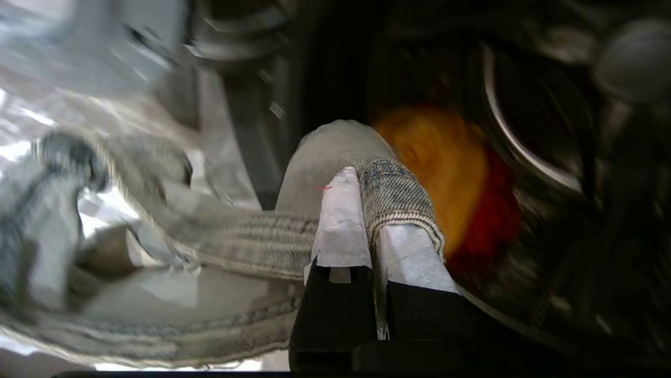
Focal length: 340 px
<question>Camera distance of the point at column 255, row 129, in cm? A rough figure will do.</question>
<answer>39 cm.</answer>
<question>Report the point-to-point distance between the point at column 255, row 129 and the point at column 260, row 134. In cm, please. A rough figure will do.</question>
<answer>1 cm.</answer>
<question>From the viewpoint of this shot, is the point at column 260, row 134 under 60 cm away? True or false?</question>
<answer>True.</answer>
